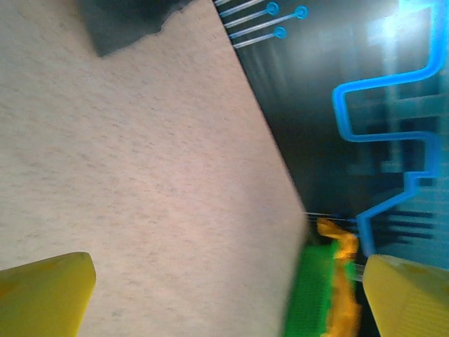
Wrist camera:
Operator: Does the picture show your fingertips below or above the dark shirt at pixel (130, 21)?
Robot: Below
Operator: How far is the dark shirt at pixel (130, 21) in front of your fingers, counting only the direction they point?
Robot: 0.206 m
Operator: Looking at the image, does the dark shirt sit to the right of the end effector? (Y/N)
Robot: N
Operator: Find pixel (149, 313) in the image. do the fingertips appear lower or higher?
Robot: Higher
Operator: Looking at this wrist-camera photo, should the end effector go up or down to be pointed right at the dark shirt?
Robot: Up
